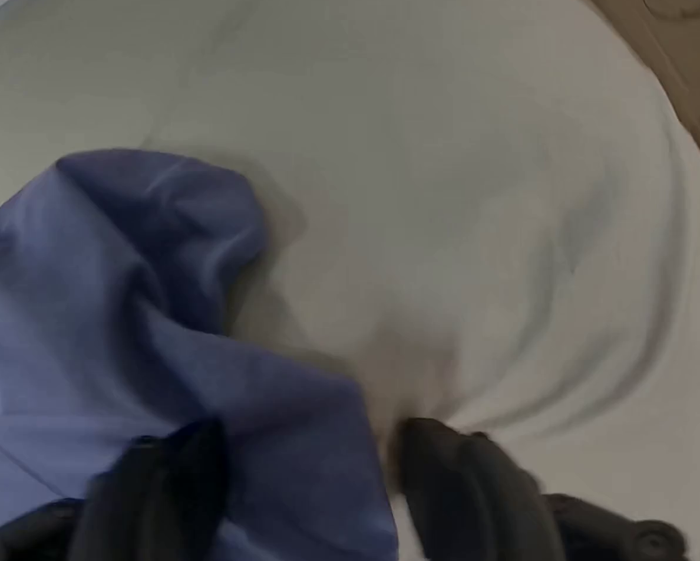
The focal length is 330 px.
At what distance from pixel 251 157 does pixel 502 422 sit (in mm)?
124

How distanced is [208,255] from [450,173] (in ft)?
0.30

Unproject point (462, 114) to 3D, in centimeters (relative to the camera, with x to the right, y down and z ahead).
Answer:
(5.0, -7.1, 12.9)

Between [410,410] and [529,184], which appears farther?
[529,184]

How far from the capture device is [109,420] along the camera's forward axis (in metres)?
0.08

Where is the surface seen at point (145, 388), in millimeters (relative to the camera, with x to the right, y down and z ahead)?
(-65, 35, 90)

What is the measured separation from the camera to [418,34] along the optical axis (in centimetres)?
14.8

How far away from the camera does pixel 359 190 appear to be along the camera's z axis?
11.3 cm

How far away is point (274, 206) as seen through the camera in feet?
0.36

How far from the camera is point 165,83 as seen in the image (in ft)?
0.42

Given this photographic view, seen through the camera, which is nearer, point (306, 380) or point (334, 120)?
point (306, 380)

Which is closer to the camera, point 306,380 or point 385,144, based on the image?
point 306,380

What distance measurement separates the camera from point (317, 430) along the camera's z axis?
0.10 metres

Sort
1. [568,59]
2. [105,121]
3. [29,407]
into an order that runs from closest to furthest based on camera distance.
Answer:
[29,407] → [105,121] → [568,59]

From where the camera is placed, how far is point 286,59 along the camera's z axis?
0.13 metres

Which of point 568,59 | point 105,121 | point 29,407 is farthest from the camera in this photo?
point 568,59

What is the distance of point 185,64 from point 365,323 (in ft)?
0.50

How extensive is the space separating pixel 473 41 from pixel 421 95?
0.07 metres

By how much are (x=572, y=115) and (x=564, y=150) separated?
33 mm

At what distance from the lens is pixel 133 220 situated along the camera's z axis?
0.11 m

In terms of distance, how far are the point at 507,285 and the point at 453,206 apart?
0.108ft

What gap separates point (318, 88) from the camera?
0.421 feet

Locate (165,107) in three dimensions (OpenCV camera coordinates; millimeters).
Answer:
(-81, -80, 123)
